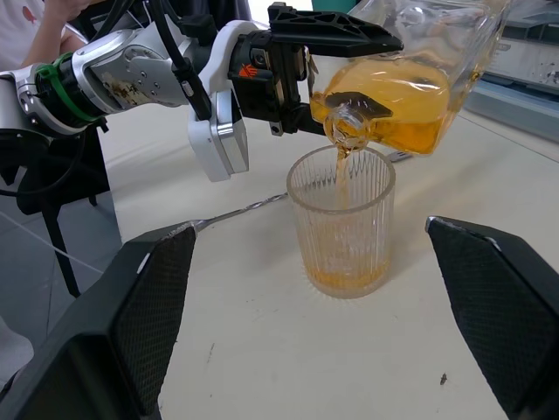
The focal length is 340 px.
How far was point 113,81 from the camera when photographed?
10.86 inches

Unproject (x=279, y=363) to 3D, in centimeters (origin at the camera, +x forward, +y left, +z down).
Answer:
(23.0, 0.0, 10.4)

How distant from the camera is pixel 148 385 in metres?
0.07

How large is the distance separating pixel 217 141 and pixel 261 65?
5.5 cm

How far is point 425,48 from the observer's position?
195 millimetres

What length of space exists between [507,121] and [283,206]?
0.26 meters

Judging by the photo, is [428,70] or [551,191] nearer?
[428,70]

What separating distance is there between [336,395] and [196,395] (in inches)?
3.56

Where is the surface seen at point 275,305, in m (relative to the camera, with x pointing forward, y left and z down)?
(0.262, 0.003, 0.074)

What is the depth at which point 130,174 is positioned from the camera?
419 mm

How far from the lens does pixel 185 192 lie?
1.236 feet

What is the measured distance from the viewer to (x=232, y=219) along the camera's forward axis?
1.101 ft

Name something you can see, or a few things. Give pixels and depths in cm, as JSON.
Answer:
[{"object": "ribbed tumbler", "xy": [342, 219], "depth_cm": 19.8}]

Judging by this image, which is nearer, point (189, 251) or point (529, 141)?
point (189, 251)

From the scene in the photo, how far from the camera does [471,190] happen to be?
12.29 inches

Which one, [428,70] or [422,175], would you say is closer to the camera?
[428,70]

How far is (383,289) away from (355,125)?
0.13m

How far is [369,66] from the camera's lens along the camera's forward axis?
192 millimetres
